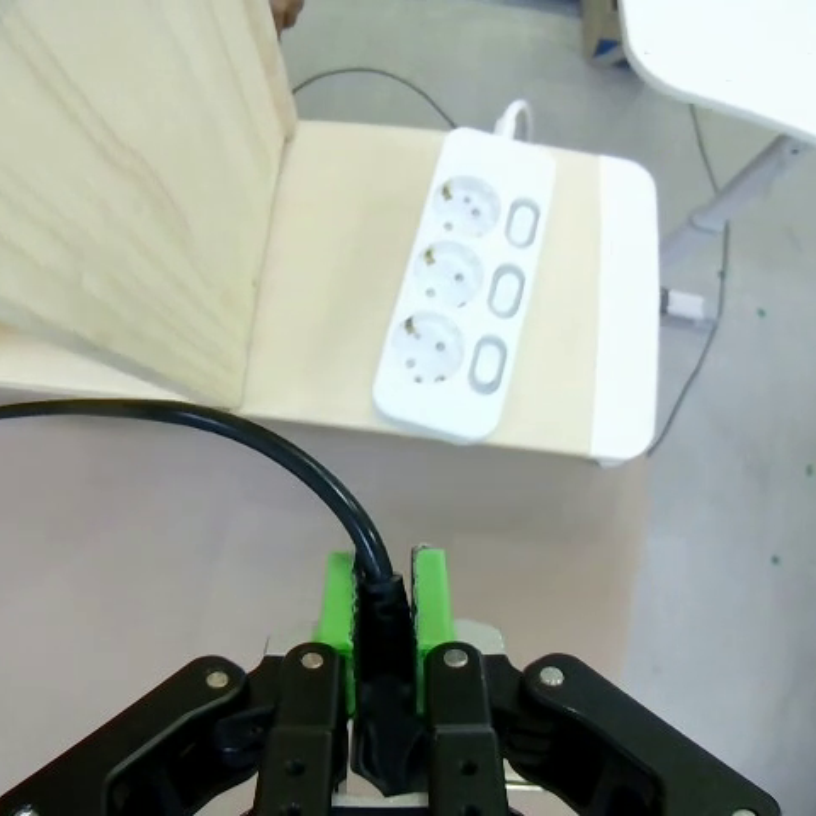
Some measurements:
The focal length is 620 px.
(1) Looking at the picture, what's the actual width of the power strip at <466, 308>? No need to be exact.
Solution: 7 cm.
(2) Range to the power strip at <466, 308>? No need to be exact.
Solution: 32 cm.
